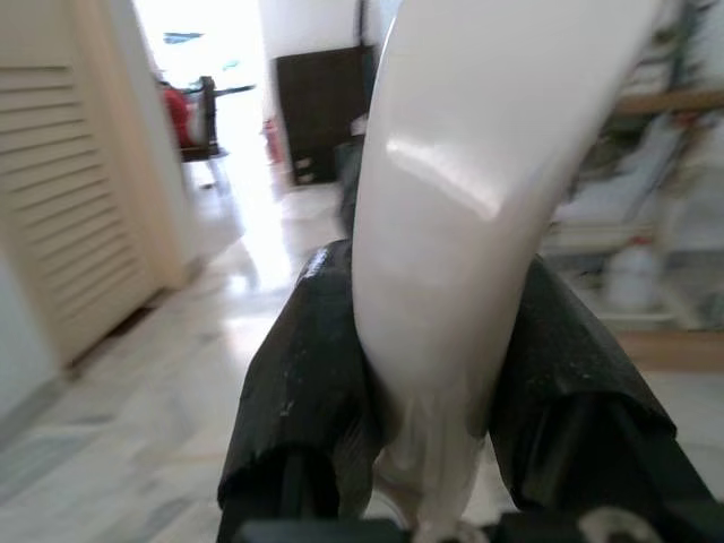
Is the point at (424, 502) at less than 100mm from the camera?
[A] No
[B] Yes
[B] Yes
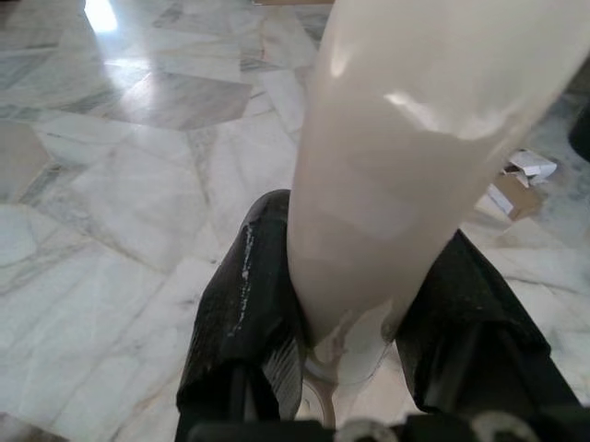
Is the point at (547, 34) at less than 100mm from the camera?
[A] Yes
[B] No
[A] Yes
